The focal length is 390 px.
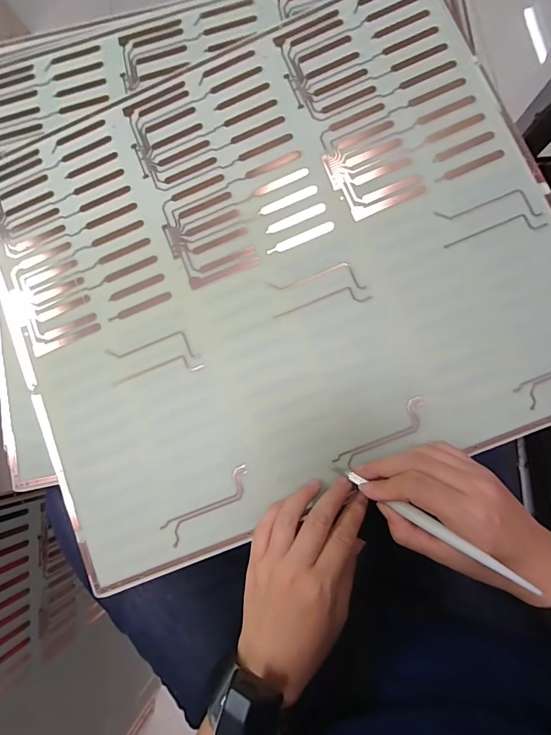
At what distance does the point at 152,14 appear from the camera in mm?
404

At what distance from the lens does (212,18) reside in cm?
39.7

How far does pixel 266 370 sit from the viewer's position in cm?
34.1

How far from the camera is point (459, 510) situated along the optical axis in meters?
0.253

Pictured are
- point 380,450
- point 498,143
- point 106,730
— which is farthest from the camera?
point 106,730

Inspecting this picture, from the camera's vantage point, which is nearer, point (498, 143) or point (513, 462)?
point (498, 143)

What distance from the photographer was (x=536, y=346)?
1.092 ft

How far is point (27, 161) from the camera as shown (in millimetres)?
386

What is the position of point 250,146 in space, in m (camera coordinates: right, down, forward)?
(-0.026, -0.204, 0.371)

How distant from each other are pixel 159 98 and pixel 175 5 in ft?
0.353

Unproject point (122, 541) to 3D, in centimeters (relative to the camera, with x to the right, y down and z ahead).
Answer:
(-13.3, 15.2, 32.1)

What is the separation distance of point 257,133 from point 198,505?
344 millimetres

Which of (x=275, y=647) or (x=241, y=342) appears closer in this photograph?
(x=275, y=647)

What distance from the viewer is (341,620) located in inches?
11.00

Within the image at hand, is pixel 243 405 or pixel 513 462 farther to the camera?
pixel 513 462

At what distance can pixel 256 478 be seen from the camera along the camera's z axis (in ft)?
1.071

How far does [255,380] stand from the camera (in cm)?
34.0

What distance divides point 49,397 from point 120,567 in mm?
165

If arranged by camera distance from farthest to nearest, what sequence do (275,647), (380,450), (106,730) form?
1. (106,730)
2. (380,450)
3. (275,647)

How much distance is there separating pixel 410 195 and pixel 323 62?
0.156m

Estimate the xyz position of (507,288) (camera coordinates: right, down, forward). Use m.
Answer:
(0.191, -0.064, 0.335)

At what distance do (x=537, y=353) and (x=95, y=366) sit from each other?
1.251 feet

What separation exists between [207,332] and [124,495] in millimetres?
160
